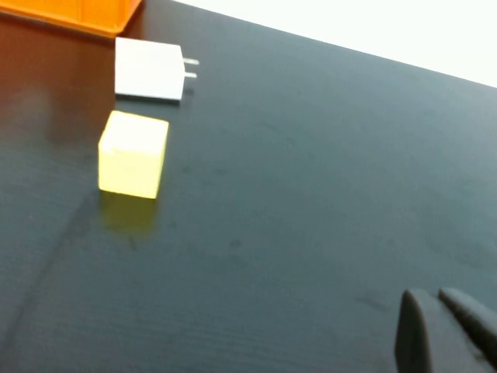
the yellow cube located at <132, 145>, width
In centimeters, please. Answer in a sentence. The real-world width of the yellow cube located at <132, 145> is close to 3.7 cm.
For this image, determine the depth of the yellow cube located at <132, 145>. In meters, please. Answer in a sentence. The range from the camera to the yellow cube located at <132, 145> is 0.271 m.
